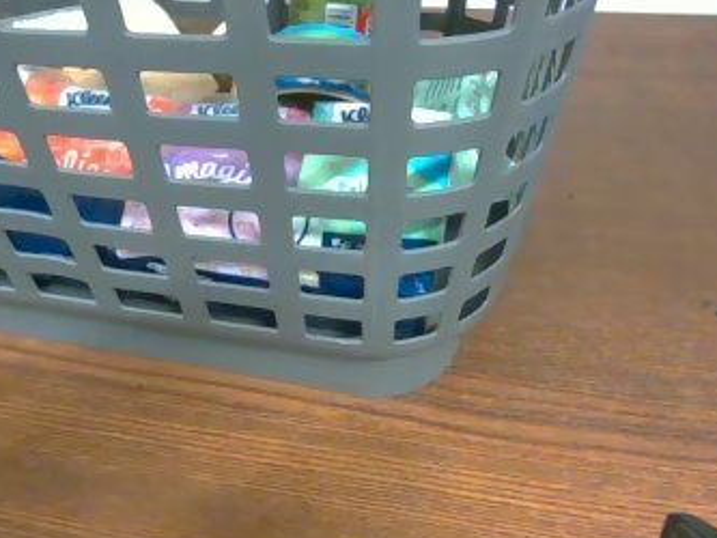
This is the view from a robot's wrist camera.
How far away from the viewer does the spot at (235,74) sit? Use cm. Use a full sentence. Looking through the camera, the spot at (235,74) is about 17 cm away.
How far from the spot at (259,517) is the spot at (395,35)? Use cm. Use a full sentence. Going straight from the spot at (395,35) to the spot at (259,517) covers 17 cm.
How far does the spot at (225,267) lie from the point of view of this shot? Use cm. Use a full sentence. The spot at (225,267) lies at roughly 24 cm from the camera.
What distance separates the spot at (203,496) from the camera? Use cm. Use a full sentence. In camera coordinates, the spot at (203,496) has a depth of 25 cm.
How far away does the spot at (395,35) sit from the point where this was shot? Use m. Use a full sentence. In camera coordinates, the spot at (395,35) has a depth of 0.16 m.
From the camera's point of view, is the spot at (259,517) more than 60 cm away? no
